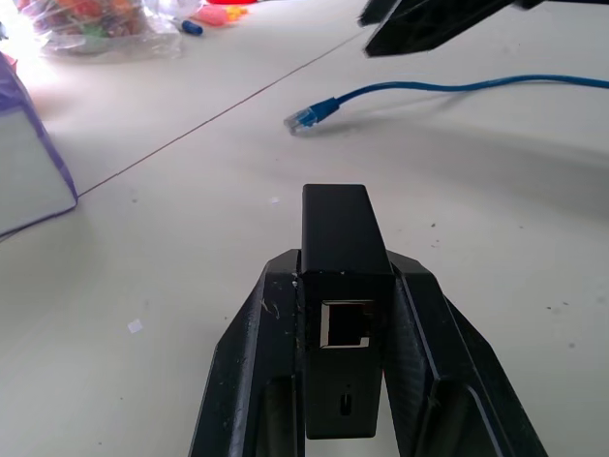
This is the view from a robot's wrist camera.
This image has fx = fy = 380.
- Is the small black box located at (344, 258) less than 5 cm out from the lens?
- no
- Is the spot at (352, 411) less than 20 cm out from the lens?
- yes
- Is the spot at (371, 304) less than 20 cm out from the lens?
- yes
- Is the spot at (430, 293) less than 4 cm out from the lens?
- no
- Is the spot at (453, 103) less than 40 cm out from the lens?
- yes
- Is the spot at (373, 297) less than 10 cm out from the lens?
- yes
